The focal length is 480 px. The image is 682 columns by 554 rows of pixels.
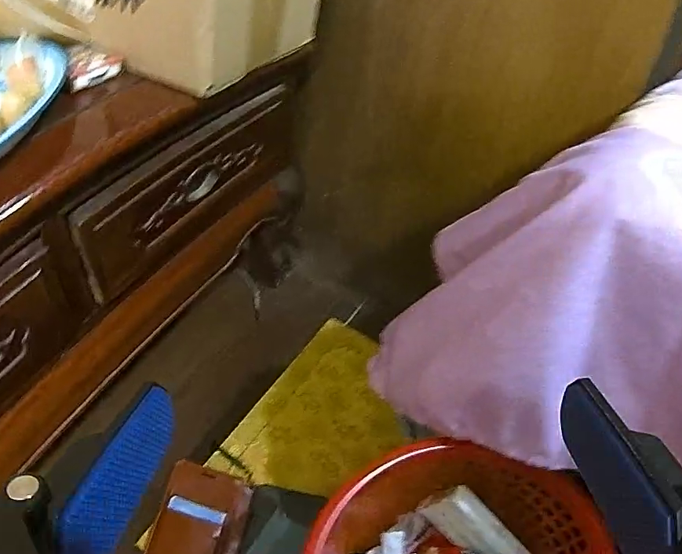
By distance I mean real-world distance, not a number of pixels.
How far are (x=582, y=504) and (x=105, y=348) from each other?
466 millimetres

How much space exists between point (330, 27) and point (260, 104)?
157 millimetres

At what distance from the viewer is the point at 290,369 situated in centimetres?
53.9

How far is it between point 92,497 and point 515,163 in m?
0.581

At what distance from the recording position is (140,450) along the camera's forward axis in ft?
0.318

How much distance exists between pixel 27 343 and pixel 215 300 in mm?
429

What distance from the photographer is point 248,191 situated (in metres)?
0.611

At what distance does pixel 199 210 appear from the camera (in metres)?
0.526

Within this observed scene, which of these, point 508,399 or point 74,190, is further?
point 74,190

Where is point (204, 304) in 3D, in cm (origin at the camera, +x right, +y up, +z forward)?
(-22.6, -4.7, 77.9)

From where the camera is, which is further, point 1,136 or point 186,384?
point 186,384

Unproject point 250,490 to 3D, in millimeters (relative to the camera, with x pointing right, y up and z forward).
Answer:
(-89, -208, 433)

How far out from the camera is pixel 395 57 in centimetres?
55.8

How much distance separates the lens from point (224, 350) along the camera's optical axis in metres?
0.728

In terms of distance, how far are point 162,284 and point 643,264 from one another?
0.475 metres

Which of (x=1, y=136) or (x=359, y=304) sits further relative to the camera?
(x=359, y=304)

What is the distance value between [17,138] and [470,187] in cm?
52.8

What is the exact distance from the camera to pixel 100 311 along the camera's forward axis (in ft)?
1.479

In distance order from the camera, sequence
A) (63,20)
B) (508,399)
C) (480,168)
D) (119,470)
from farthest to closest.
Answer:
(480,168) > (63,20) > (508,399) > (119,470)

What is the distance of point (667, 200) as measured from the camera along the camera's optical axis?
227mm

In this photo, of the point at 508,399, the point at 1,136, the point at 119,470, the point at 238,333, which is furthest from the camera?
the point at 238,333

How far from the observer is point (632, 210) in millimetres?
230

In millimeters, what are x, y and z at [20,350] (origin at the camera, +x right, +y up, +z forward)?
(-286, -69, 357)
